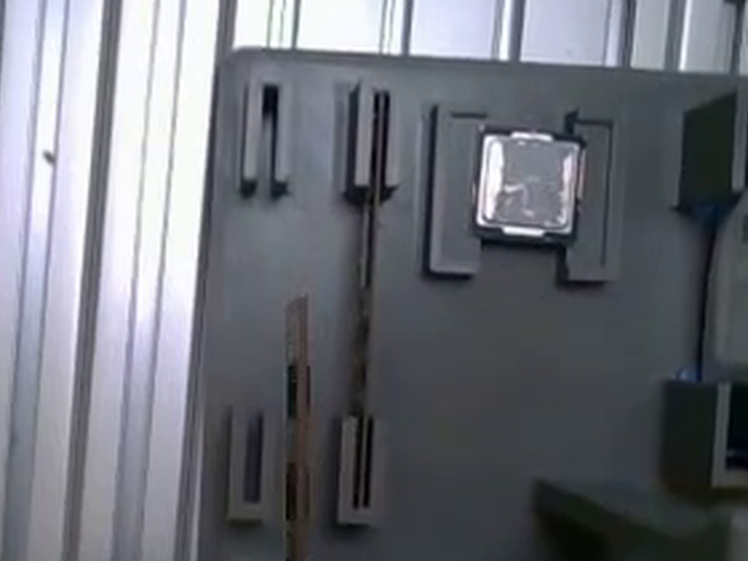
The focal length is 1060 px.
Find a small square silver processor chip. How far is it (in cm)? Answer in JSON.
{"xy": [530, 169], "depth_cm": 34.9}
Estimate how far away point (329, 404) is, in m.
0.361
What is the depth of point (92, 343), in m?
0.367
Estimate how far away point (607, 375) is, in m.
0.366
